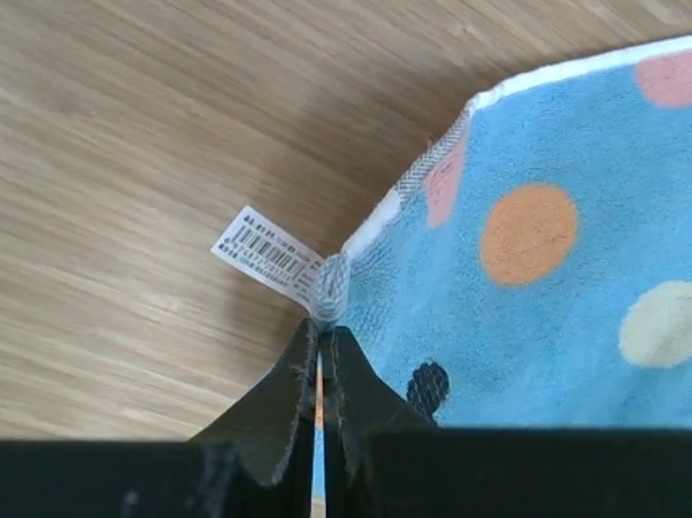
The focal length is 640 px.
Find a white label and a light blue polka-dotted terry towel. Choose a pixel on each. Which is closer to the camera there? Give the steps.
White label: pixel (252, 244), depth ~ 23.5 cm
Light blue polka-dotted terry towel: pixel (618, 249), depth ~ 27.1 cm
Depths: 23.5 < 27.1
Closer: white label
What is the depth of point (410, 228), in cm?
23.4
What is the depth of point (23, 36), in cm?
19.2
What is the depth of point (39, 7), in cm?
19.0
